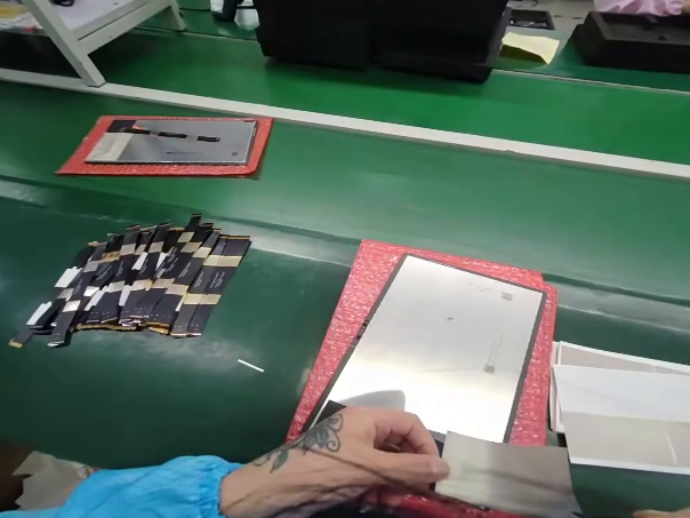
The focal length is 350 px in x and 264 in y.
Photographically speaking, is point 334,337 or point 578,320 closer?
point 334,337

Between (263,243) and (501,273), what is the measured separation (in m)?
0.28

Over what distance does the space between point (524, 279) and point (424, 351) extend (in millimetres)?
147

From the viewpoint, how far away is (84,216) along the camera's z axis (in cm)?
46.6

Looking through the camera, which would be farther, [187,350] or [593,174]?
[593,174]

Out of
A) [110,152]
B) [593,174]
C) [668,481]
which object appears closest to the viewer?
[668,481]

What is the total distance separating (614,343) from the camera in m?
0.35

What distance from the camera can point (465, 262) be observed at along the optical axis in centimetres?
36.8

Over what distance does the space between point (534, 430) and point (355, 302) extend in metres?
0.20

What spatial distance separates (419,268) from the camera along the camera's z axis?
36.3 cm

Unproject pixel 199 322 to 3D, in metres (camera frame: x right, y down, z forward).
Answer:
(-0.153, 0.089, 0.375)

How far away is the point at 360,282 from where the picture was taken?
1.166 ft

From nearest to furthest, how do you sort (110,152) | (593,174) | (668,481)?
(668,481) → (593,174) → (110,152)

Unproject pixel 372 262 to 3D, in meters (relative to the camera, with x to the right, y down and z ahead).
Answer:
(0.029, 0.006, 0.370)

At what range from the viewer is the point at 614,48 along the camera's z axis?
70.1cm

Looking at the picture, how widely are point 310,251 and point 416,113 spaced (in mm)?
530

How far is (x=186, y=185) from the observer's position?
512 mm

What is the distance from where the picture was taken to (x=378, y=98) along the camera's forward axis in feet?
2.45

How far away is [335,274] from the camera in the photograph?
40.8cm

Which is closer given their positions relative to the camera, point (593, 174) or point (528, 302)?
point (528, 302)

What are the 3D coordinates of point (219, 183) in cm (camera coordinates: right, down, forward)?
(-17.9, -14.3, 51.5)

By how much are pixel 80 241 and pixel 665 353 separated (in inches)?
26.50

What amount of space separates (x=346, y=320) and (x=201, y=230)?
9.43 inches
